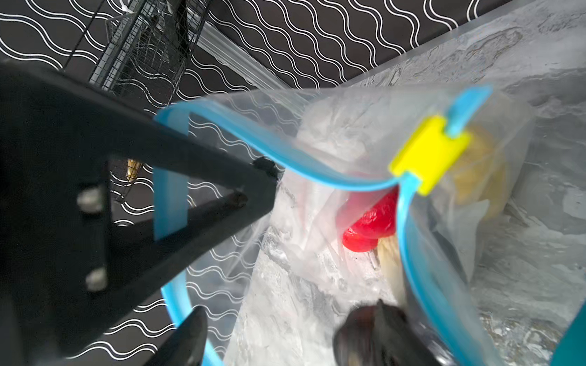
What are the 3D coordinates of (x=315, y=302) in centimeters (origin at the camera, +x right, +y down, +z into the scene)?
(3.3, 16.7, 35.1)

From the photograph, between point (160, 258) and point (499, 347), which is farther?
point (499, 347)

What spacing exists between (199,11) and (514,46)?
0.50 meters

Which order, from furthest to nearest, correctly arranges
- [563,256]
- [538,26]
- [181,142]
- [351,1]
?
[351,1] > [538,26] > [563,256] > [181,142]

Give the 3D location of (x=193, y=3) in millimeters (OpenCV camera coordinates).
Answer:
(-187, -315, 438)

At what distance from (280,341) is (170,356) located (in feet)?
1.19

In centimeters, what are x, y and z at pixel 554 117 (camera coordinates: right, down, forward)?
(23.3, -5.5, 21.2)

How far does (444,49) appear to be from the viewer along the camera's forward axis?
33.2 cm

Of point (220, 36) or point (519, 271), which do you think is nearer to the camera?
point (519, 271)

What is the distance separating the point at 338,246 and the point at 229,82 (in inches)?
17.56

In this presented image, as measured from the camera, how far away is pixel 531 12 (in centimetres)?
25.9

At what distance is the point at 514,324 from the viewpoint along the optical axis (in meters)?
0.18

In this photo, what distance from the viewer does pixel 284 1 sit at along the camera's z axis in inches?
16.48

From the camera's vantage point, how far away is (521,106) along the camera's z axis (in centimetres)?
23.1

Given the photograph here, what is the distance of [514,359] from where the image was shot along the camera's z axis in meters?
0.18

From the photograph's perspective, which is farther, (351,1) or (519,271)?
(351,1)

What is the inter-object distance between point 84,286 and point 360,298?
294mm

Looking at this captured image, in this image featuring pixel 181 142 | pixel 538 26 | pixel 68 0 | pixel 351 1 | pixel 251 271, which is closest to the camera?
pixel 181 142

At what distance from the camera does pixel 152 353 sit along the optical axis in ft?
0.23

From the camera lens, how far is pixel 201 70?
21.10 inches

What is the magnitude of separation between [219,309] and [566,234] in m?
0.58

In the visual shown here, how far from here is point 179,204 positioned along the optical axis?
8.4 cm

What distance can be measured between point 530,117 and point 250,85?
53.6 centimetres
